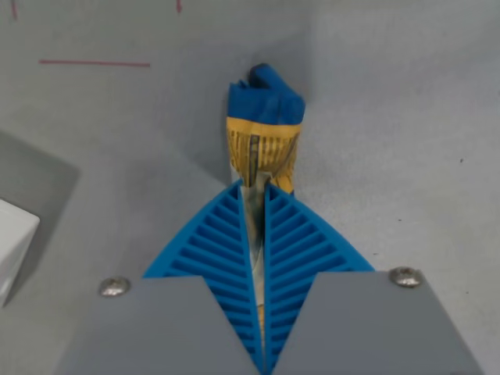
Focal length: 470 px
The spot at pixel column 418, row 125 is zero centimetres above the table.
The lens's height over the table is twenty centimetres.
